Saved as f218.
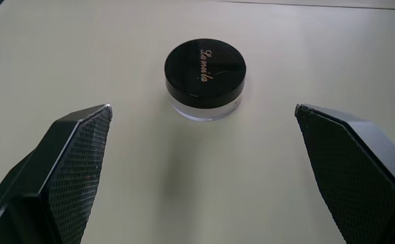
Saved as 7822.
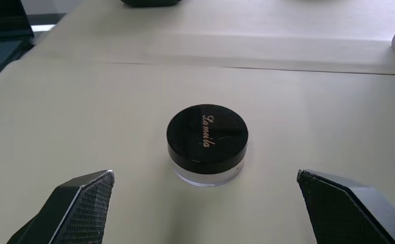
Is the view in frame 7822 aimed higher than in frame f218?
yes
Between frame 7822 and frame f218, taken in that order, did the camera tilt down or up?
down
